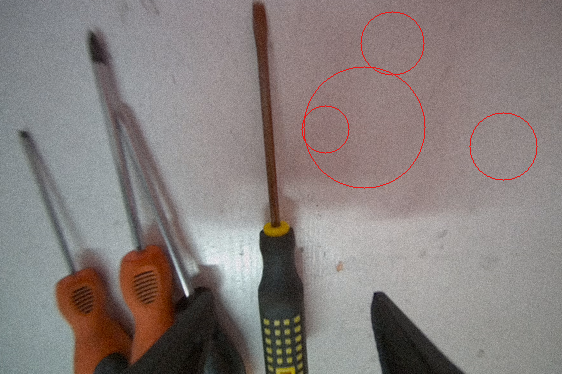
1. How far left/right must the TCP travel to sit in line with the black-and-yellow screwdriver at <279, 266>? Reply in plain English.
Compared with the fingertips, the black-and-yellow screwdriver at <279, 266> sits off to the side by 0.010 metres left.
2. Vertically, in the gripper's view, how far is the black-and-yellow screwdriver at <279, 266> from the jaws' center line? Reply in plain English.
In the wrist camera image, the vertical offset of the black-and-yellow screwdriver at <279, 266> from the gripper's pointing line is 0.006 metres up.
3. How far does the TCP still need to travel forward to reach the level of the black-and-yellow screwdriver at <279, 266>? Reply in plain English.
The fingertips would draw level with the black-and-yellow screwdriver at <279, 266> after a forward move of 0.015 metres.
